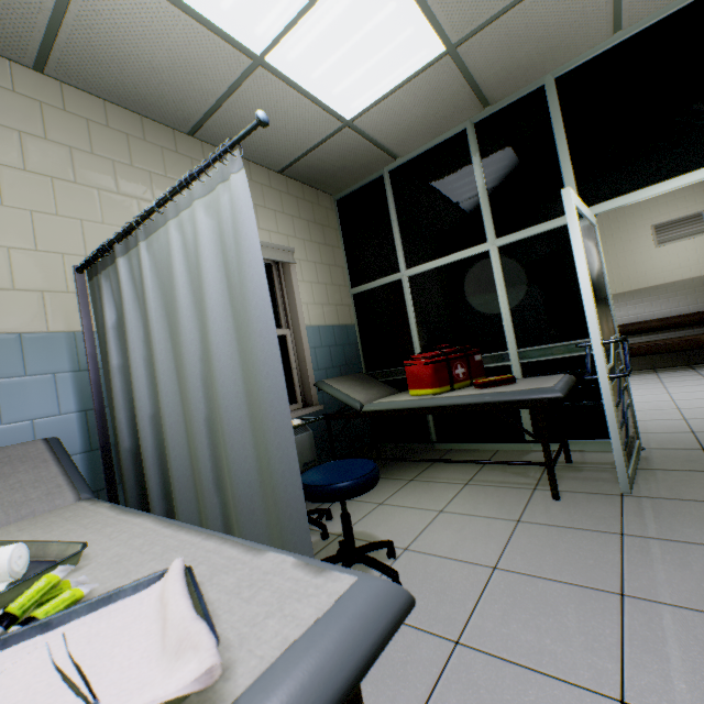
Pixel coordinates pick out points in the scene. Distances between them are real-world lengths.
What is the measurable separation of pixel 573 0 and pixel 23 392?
429 cm

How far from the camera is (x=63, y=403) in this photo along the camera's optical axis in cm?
211

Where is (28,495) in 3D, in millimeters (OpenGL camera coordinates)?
(-1366, -605, -1484)

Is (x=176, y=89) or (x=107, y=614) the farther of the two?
(x=176, y=89)

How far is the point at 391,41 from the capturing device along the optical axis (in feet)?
8.13

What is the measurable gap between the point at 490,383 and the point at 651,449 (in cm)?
148

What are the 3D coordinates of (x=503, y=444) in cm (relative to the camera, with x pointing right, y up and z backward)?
(151, -93, -353)

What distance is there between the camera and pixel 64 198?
89.6 inches

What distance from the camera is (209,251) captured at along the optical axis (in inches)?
50.8

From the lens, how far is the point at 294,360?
148 inches

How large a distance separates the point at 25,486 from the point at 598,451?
3.84 metres

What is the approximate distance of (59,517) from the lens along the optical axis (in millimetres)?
1299

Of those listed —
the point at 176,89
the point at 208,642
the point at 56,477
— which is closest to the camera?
the point at 208,642

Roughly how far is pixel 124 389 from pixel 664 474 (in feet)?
11.1

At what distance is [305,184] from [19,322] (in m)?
3.14

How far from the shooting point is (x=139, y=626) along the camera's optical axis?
563 mm

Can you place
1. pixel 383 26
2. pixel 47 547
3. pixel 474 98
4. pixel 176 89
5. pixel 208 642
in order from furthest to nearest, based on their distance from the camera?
1. pixel 474 98
2. pixel 176 89
3. pixel 383 26
4. pixel 47 547
5. pixel 208 642

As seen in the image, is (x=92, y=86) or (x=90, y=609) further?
(x=92, y=86)

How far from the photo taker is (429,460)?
2.93 meters

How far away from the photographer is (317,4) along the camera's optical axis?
7.03ft

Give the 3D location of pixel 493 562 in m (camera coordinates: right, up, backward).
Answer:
(0.71, -1.06, -1.76)

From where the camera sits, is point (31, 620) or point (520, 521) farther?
point (520, 521)

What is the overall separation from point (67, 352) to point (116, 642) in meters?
2.18
